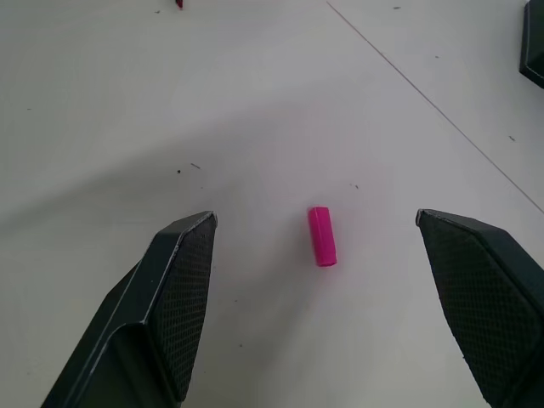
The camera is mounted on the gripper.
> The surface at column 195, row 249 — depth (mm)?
About 82 millimetres.
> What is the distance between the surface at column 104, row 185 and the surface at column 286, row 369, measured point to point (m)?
About 0.126 metres.
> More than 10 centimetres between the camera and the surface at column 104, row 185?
Yes.
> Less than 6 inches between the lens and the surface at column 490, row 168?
No.
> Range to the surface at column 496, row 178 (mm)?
About 266 millimetres.
